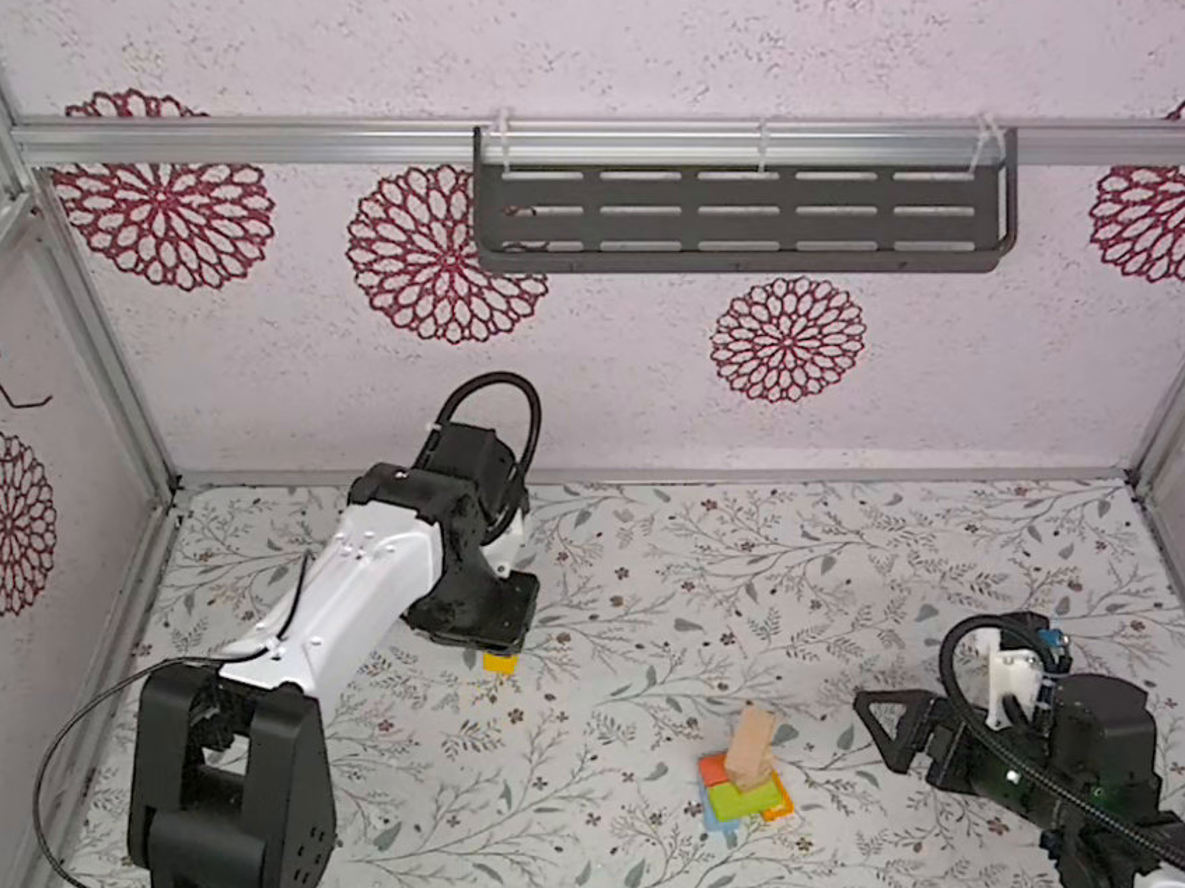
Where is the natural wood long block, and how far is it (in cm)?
(750, 755), 89.0 cm
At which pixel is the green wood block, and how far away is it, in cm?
(730, 803), 94.7 cm
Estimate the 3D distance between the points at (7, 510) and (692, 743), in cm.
68.4
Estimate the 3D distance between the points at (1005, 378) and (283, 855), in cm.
97.0
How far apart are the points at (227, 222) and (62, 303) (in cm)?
19.2
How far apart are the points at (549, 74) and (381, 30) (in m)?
0.15
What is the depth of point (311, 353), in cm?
114.6
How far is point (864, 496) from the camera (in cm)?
123.2
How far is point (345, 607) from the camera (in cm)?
60.6
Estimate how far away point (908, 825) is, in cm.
95.7
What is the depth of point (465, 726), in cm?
102.9
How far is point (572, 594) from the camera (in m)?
1.13
